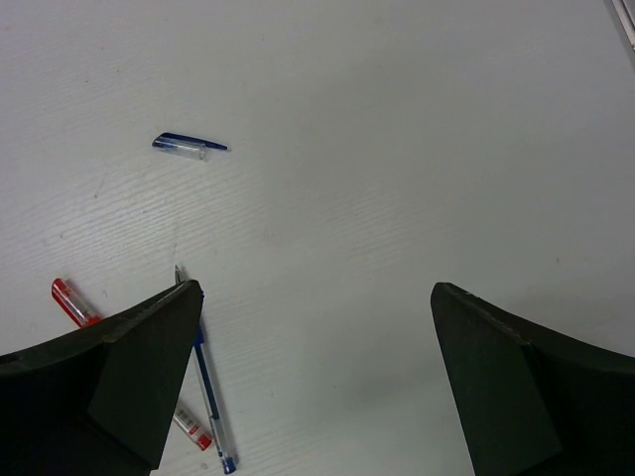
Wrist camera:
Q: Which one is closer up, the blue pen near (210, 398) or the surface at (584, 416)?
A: The surface at (584, 416) sits closer.
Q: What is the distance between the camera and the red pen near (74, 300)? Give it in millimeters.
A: 257 mm from the camera.
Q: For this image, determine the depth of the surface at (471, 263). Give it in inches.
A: That's 10.3 in.
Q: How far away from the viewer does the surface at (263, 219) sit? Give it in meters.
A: About 0.265 m.
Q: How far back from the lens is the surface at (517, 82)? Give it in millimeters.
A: I'd say 271 mm.
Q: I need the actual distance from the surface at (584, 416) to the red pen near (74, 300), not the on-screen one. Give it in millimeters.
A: About 281 mm.
